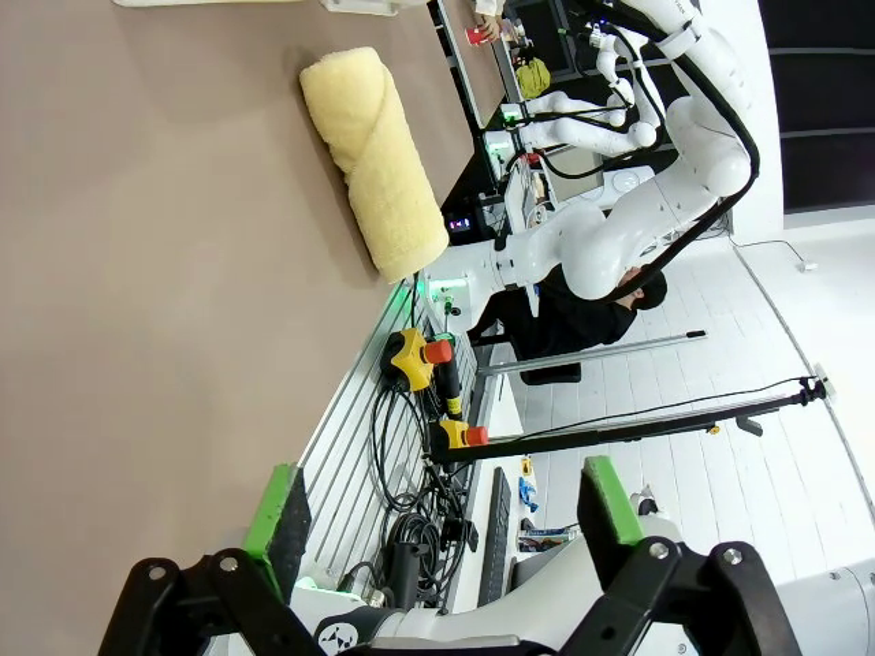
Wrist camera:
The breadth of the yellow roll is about 7 centimeters.
